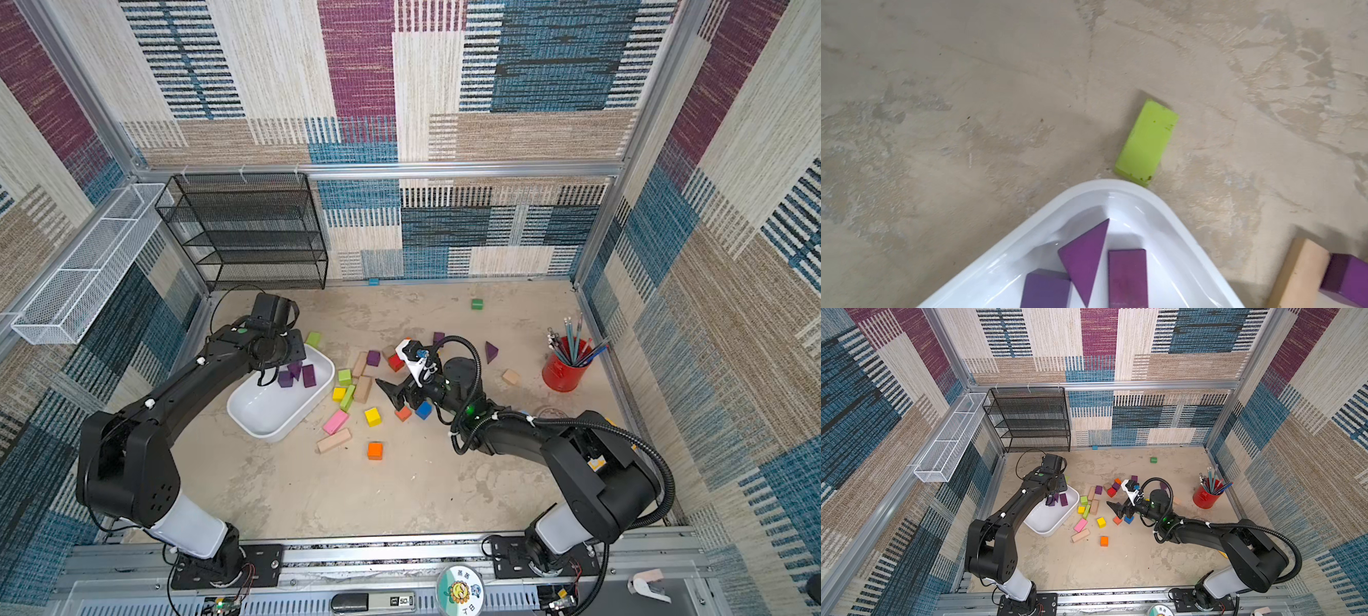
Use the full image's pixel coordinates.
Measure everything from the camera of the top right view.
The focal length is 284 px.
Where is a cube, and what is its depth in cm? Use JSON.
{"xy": [1044, 299], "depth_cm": 18.2}
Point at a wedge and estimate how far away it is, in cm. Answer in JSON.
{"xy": [1086, 255], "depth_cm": 18.8}
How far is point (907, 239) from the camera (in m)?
0.210
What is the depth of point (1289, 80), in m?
0.248
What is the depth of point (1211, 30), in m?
0.248
